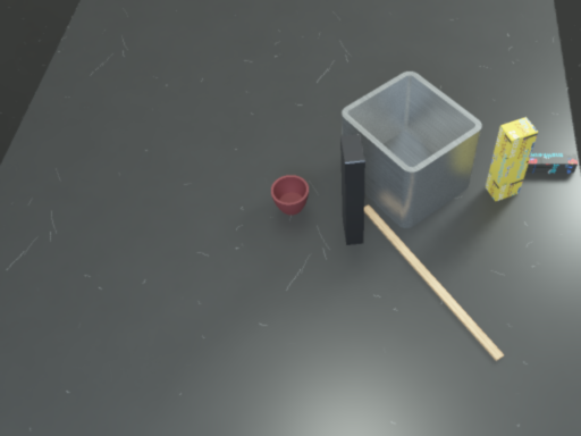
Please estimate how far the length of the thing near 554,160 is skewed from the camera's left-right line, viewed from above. About 4 degrees.
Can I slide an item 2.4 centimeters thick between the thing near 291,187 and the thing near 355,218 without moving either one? Yes.
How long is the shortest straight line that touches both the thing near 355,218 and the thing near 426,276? About 1.0 centimeters.
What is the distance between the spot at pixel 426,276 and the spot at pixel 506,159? About 15.8 centimeters.
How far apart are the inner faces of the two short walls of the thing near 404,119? About 11.1 centimeters.
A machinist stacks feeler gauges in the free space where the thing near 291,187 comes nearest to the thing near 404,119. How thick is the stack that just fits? About 5.9 centimeters.
